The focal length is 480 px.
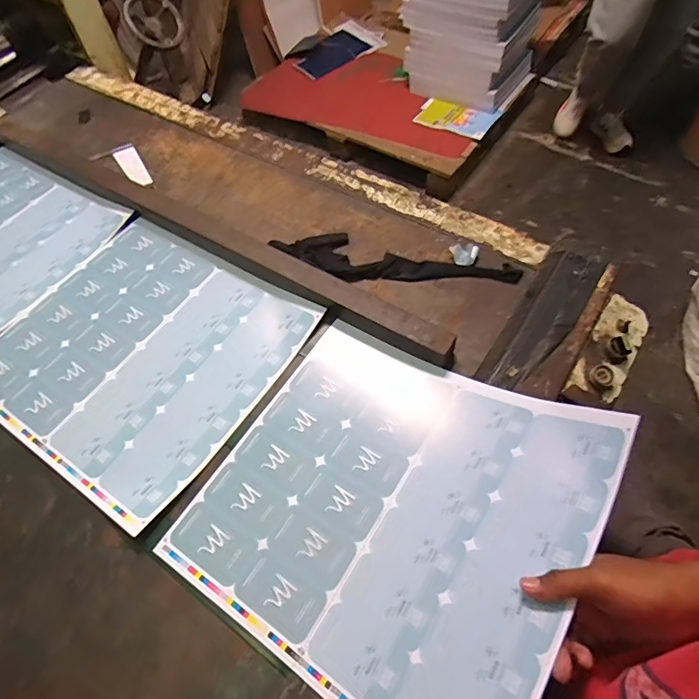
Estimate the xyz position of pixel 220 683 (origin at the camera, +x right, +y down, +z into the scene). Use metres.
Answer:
(-0.123, 0.320, 0.458)

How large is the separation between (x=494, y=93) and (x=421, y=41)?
37.6 cm

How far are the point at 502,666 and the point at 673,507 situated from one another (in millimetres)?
1125

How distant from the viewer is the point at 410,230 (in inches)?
29.96

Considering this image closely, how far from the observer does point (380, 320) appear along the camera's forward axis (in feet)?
2.048

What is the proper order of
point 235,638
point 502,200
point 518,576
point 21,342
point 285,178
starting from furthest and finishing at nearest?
point 502,200 > point 285,178 > point 21,342 > point 235,638 > point 518,576

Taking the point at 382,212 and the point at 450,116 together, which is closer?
the point at 382,212

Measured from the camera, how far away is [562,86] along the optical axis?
2350 mm

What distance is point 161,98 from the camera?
100.3cm

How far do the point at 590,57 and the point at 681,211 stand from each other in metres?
0.654

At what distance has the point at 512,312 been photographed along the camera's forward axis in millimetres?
656

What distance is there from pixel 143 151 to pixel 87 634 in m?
0.803

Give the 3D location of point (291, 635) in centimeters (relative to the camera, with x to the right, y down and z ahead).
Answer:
(-5.7, 28.1, 46.8)

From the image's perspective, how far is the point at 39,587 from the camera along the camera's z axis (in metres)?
0.525

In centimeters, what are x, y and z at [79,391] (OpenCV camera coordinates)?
(-35.9, 5.6, 64.2)

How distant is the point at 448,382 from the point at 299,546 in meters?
0.261

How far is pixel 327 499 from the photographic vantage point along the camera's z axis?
1.769ft

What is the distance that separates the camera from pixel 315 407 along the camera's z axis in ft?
1.984

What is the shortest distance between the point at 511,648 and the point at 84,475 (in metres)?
0.500

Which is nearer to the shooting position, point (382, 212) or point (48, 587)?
point (48, 587)

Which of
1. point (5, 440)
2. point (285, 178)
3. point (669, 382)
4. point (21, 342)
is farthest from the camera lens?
point (669, 382)

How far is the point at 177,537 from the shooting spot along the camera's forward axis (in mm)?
534

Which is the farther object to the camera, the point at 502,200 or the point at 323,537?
the point at 502,200
